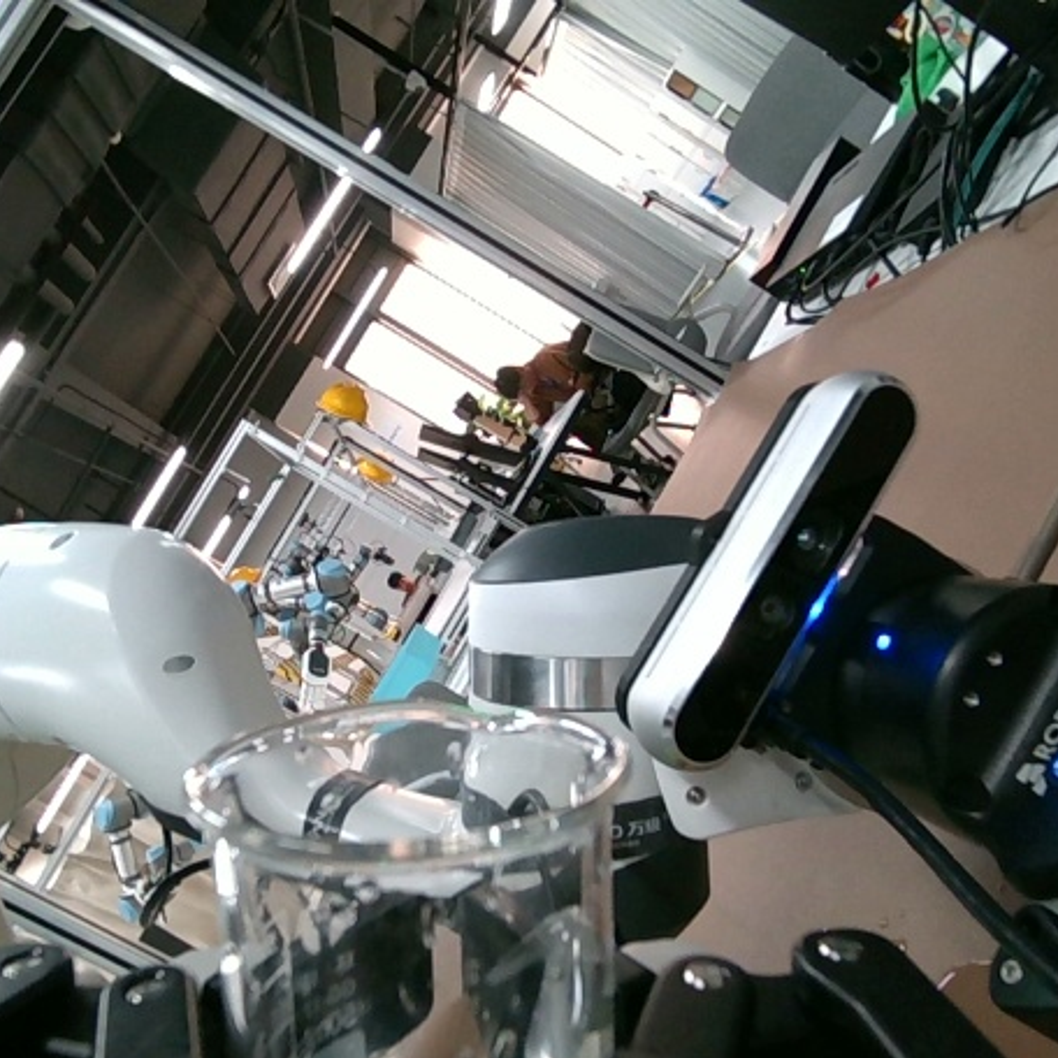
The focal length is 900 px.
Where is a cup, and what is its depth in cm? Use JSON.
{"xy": [411, 852], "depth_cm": 9.1}
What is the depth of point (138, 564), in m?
0.378
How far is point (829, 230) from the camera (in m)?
1.108
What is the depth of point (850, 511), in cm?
18.0
